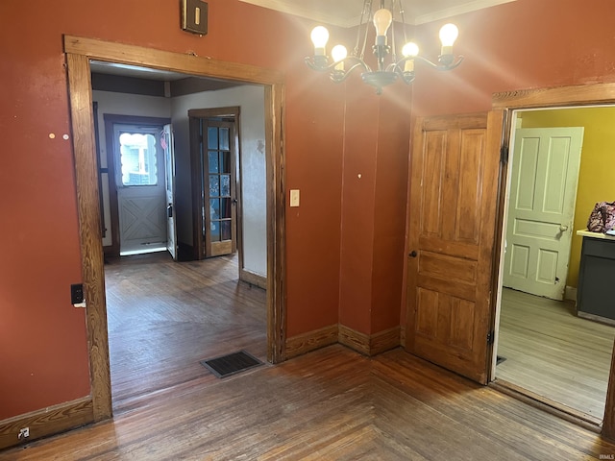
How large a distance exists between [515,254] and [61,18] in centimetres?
520

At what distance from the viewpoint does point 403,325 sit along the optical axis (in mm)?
3873

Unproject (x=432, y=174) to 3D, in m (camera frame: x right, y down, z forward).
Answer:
(0.98, -0.44, 3.43)

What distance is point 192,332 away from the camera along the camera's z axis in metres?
4.18

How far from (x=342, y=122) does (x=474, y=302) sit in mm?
1774

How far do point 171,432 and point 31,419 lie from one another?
0.78 m

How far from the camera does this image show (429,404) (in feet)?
9.80

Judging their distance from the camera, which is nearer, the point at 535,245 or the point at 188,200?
the point at 535,245

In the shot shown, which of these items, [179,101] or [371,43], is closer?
[371,43]

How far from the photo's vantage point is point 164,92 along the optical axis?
7168mm

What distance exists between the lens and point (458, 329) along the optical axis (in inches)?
133

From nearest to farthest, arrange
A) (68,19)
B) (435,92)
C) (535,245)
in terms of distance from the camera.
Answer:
1. (68,19)
2. (435,92)
3. (535,245)

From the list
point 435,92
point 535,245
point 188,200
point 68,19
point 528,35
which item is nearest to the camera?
point 68,19

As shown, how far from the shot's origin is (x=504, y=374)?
11.2 feet

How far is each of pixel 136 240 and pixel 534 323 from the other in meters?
6.15

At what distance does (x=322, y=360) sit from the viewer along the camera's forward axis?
11.9ft

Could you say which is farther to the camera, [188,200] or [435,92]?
[188,200]

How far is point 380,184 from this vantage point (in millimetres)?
3541

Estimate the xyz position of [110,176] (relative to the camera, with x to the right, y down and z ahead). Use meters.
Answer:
(-3.12, -0.86, 6.94)

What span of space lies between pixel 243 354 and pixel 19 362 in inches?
66.1

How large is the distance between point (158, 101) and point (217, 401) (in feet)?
18.5

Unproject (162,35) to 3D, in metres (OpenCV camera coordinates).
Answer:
(-0.88, -1.19, 2.68)

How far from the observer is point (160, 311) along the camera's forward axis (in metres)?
4.73
